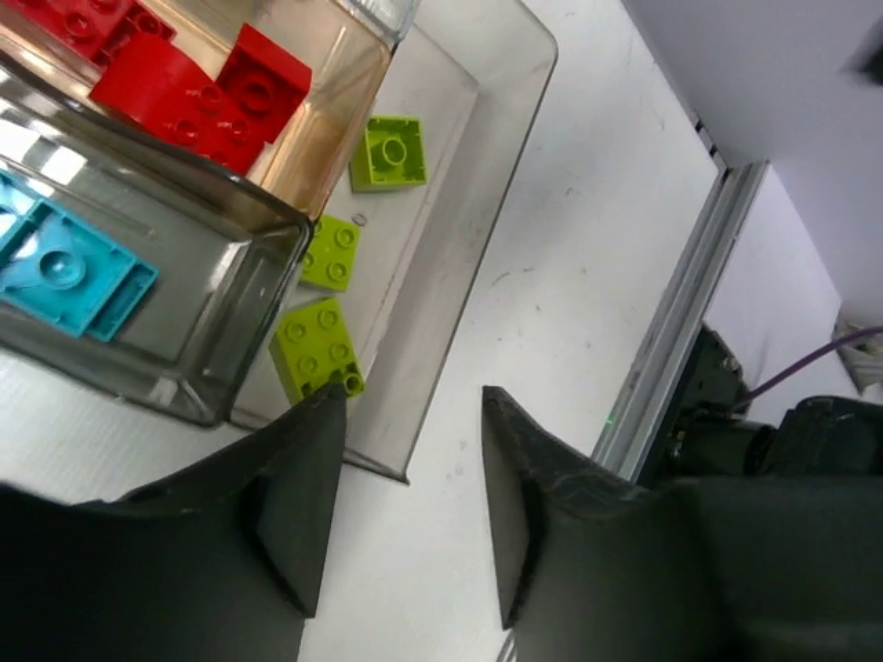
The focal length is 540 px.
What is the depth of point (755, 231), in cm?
49.9
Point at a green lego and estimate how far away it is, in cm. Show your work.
Pixel: (388, 162)
Opposite edges: (384, 115), (390, 190)
Size in the image = √((390 − 384)² + (190 − 115)²) = 75 px
Physical size ≈ 3.4 cm
Depth = focal length × physical size / size in the image = 540 × 3.4 / 75 = 24.5 cm
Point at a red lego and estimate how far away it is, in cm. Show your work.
Pixel: (262, 76)
Opposite edges: (240, 109), (282, 50)
Size in the image = √((282 − 240)² + (109 − 50)²) = 72 px
Physical size ≈ 2.9 cm
Depth = focal length × physical size / size in the image = 540 × 2.9 / 72 = 21.8 cm
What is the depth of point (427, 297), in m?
0.28
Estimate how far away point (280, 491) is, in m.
0.09
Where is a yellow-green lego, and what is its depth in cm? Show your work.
Pixel: (311, 348)
Opposite edges: (276, 369), (350, 344)
Size in the image = √((350 − 276)² + (369 − 344)²) = 78 px
Physical size ≈ 3.5 cm
Depth = focal length × physical size / size in the image = 540 × 3.5 / 78 = 24.2 cm
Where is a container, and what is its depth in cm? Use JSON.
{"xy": [175, 210], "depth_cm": 22.4}
